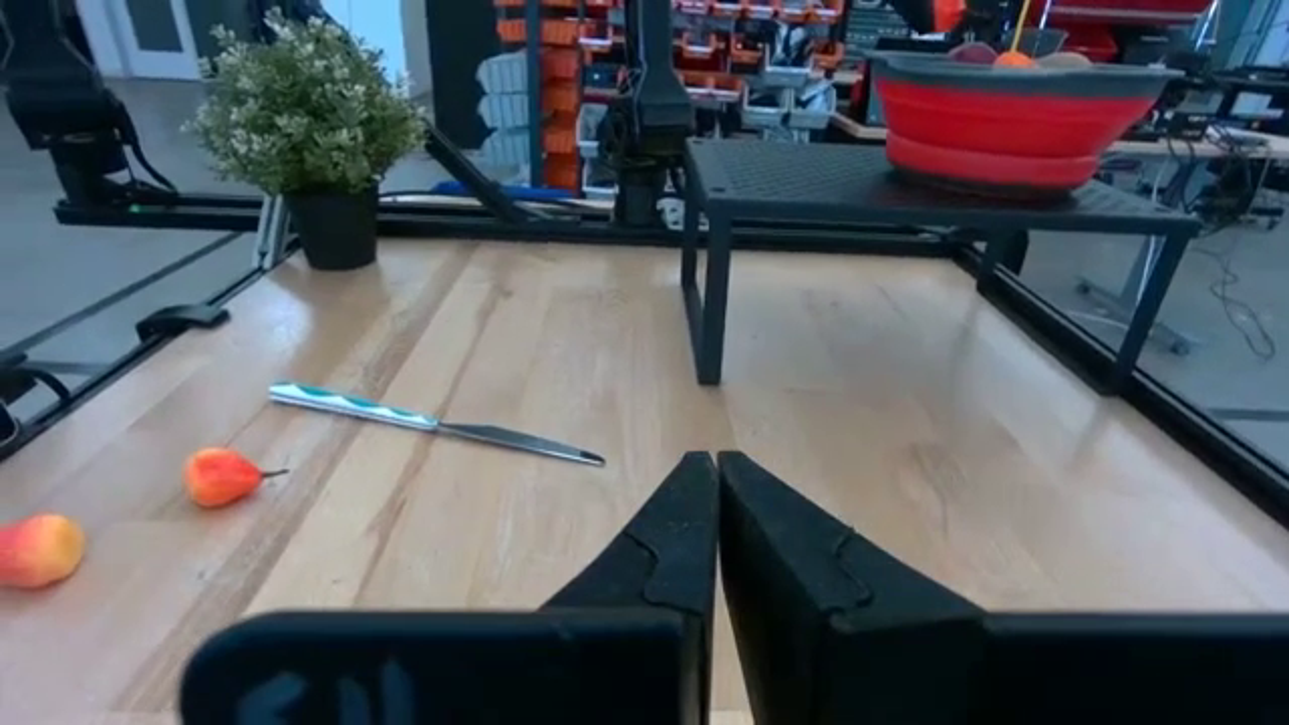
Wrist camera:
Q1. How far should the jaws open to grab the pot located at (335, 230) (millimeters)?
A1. About 70 mm.

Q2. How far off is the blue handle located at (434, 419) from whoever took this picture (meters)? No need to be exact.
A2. About 0.41 m.

